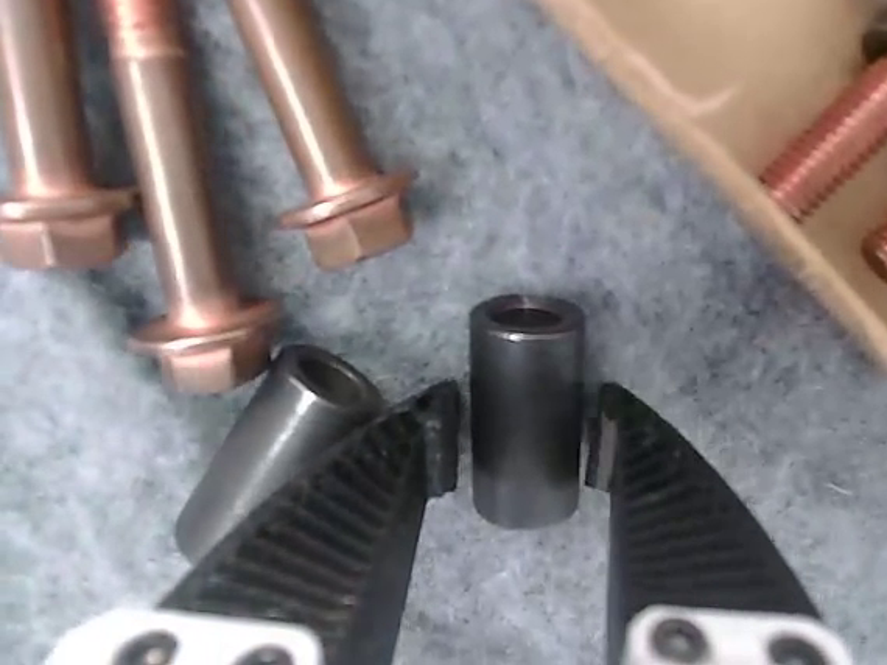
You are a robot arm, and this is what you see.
Prompt: I need the length of the black sleeve.
Response: Approximately 3.8 centimetres.

Prompt: Would you say the black sleeve is wider than 3.9 centimetres?
Response: No.

Prompt: Calculate the distance from the bolt heads near (203,348) to the black sleeve near (526,410).
Response: Approximately 4.9 centimetres.

Prompt: Give the depth of the black sleeve relative to the camera.
Response: Approximately 10.9 centimetres.

